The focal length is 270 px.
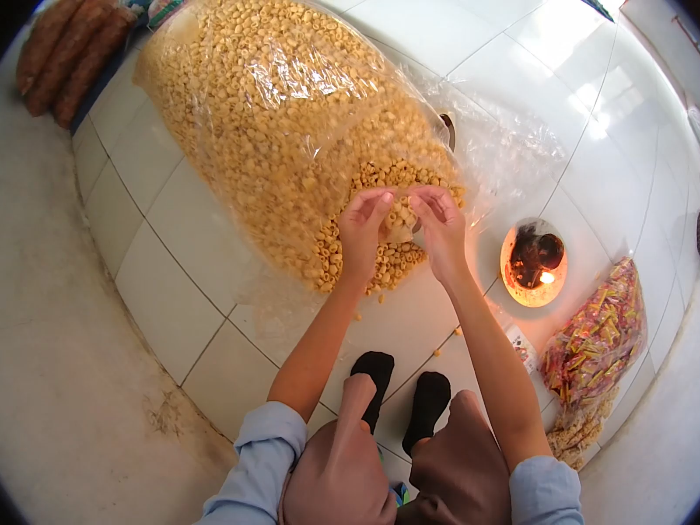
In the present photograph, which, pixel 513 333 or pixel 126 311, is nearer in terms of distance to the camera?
pixel 513 333

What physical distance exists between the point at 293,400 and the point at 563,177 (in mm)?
774

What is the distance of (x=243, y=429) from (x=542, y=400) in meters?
0.71

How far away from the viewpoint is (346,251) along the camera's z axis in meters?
0.33

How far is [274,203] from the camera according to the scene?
44.7 cm

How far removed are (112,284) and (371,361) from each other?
797 millimetres

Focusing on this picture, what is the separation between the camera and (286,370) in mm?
306

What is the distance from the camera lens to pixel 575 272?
20.55 inches

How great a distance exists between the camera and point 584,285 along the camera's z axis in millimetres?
517

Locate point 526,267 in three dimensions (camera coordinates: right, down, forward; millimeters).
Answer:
(391, 7, 503)

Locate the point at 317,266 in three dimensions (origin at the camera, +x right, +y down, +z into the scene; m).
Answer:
(-0.058, 0.007, 0.476)

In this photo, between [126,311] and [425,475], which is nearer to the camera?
[425,475]

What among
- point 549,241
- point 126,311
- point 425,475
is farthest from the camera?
point 126,311

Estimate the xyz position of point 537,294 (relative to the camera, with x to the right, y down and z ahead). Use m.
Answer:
(0.426, 0.069, 0.498)

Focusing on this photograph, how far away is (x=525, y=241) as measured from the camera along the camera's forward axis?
0.51m

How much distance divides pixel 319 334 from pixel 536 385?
23.09 inches

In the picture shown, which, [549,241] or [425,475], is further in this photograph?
[549,241]

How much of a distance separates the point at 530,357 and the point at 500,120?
1.883 ft

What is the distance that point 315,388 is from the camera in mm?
306

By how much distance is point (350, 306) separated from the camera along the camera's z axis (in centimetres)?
33.2

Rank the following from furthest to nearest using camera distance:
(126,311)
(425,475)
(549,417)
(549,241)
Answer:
(126,311) → (549,417) → (549,241) → (425,475)

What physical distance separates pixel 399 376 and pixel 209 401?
0.49m

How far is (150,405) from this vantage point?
1.489 ft
